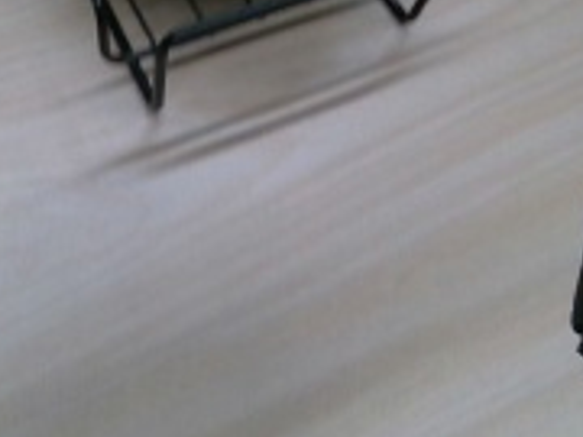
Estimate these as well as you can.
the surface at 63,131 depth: 23cm
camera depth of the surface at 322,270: 23cm
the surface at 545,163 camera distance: 27cm
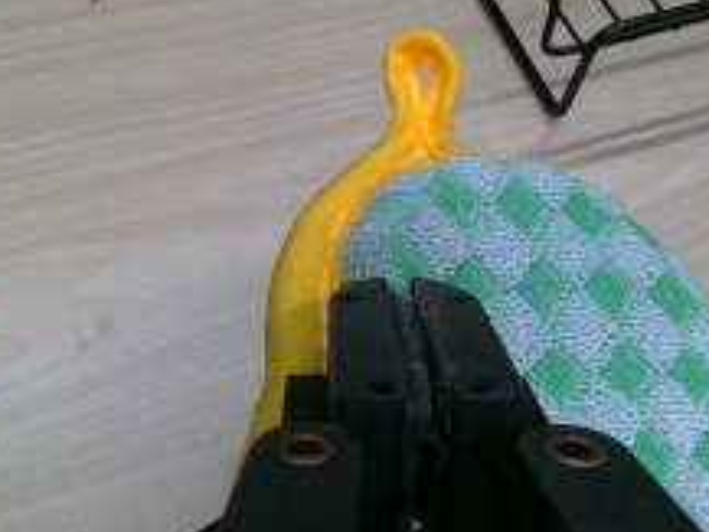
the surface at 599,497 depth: 6cm
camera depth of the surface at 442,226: 13cm
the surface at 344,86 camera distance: 27cm
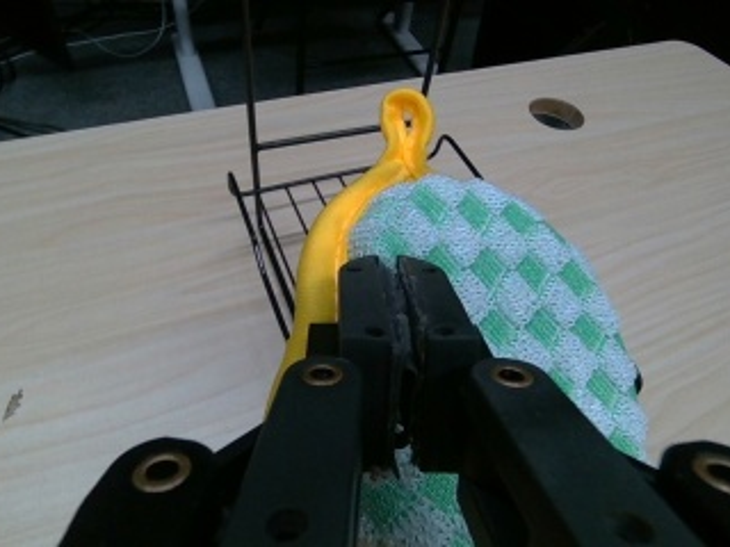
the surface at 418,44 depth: 169cm
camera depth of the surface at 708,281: 34cm
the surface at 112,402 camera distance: 24cm
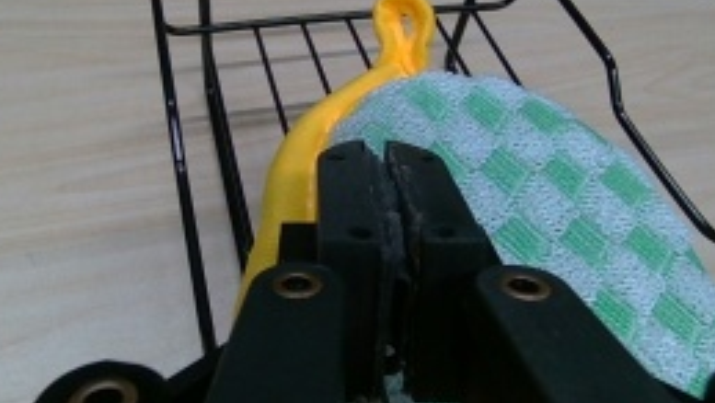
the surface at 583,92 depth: 27cm
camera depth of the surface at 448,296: 8cm
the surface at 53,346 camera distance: 17cm
